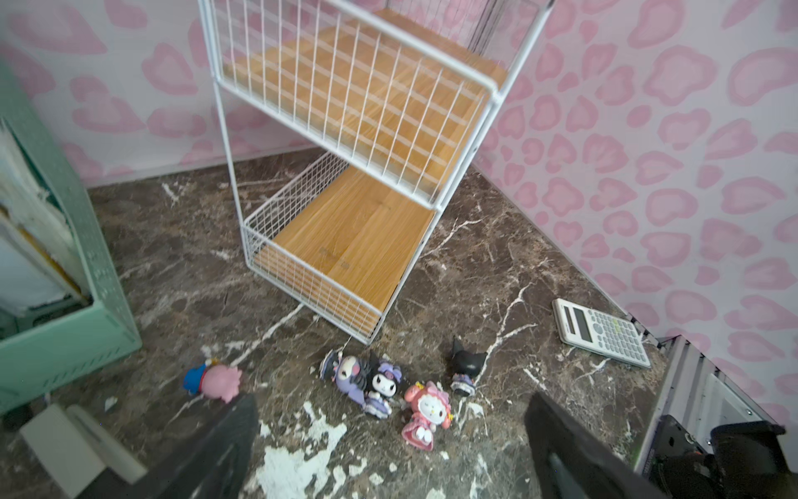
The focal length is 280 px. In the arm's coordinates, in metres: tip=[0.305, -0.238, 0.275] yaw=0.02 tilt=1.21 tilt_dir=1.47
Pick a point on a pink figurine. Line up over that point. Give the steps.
Pink figurine: at (428, 399)
Spot straight below the gripper: (309, 476)
Gap right in the image ≈ 0.115 m
Gap up in the image ≈ 0.065 m
Image right, in the arm's axes = (cos(yaw), sin(yaw)) = (cos(0.02), sin(0.02)) = (1.000, 0.020)
Image up, in the arm's axes = (-sin(yaw), cos(yaw)) = (-0.020, 1.000)
Move = gap right · image right + gap up · image up = 0.115 · (1.000, 0.020) + 0.065 · (-0.020, 1.000) = (0.114, 0.067) m
Target = tip + move = (0.305, -0.238) + (0.114, 0.067) = (0.419, -0.171) m
Length of the move = √(0.114² + 0.067²) = 0.132 m
Lined up before the move (within 0.02 m)? 0.132 ≥ 0.02, so no
